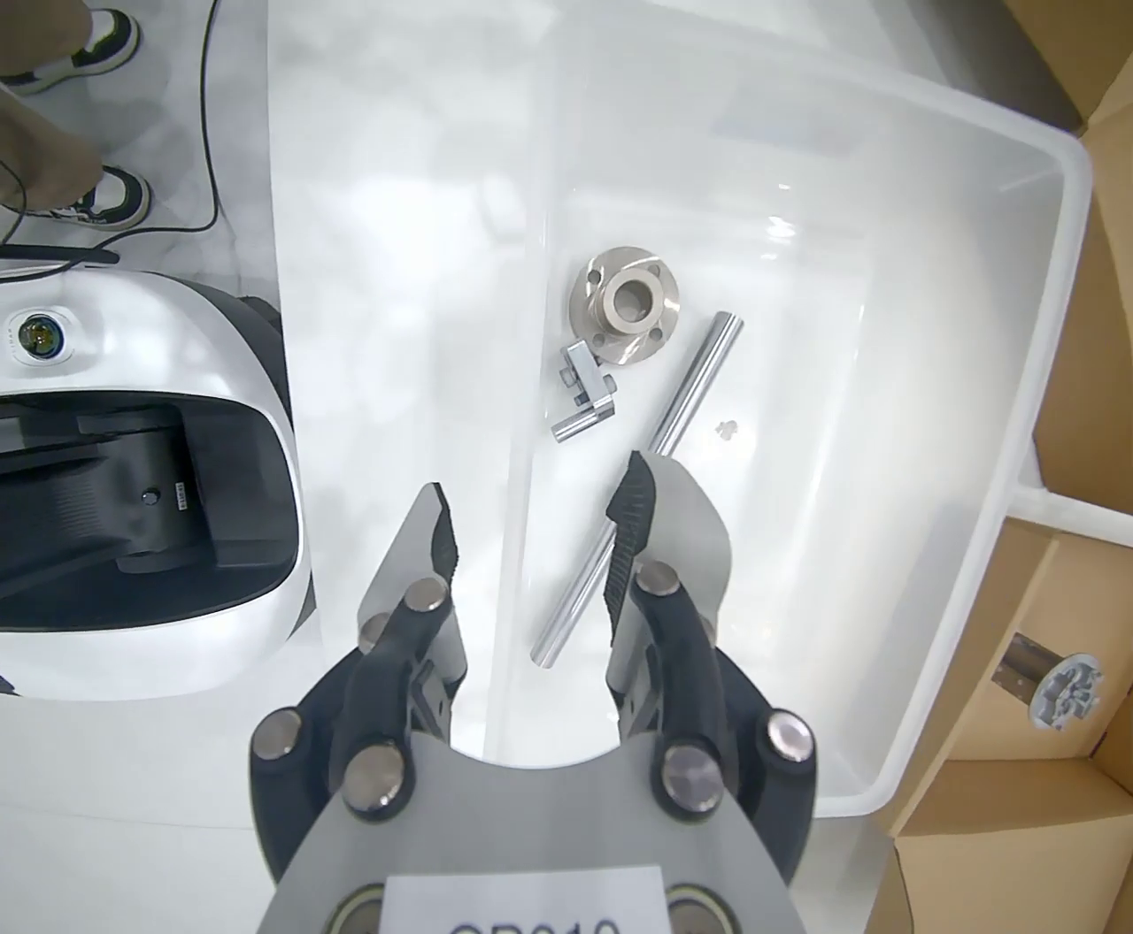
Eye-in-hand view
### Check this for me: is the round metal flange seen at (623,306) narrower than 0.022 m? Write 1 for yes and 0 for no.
0

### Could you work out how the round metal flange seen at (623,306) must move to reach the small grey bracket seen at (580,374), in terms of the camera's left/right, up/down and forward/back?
0.021 m left, 0.033 m down, 0.006 m forward

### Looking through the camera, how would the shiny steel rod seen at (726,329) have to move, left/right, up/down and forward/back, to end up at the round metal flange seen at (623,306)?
0.057 m left, 0.006 m up, 0.014 m back

